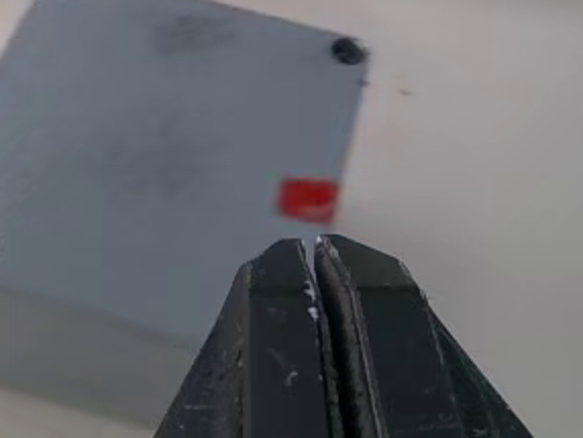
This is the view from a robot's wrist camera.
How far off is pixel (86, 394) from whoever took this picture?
roughly 6 inches
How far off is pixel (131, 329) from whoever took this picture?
roughly 5 inches
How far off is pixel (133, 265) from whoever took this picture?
roughly 5 inches
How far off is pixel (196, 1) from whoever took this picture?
roughly 6 inches
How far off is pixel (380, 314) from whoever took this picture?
roughly 3 inches
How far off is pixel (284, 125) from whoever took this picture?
roughly 6 inches
